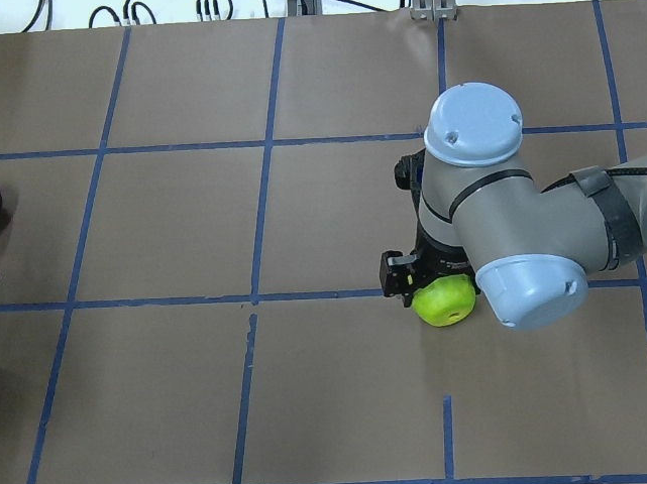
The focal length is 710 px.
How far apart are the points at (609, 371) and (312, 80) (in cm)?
59.8
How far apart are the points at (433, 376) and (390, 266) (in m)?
0.164
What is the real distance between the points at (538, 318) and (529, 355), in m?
0.300
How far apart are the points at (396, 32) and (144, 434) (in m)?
0.672
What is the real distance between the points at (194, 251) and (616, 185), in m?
0.602
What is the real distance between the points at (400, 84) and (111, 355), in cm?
54.4
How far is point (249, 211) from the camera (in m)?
0.946
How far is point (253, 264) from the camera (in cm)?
91.4
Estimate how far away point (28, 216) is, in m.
0.967
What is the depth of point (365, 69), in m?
1.039
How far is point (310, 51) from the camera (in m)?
1.060
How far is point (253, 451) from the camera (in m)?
0.813
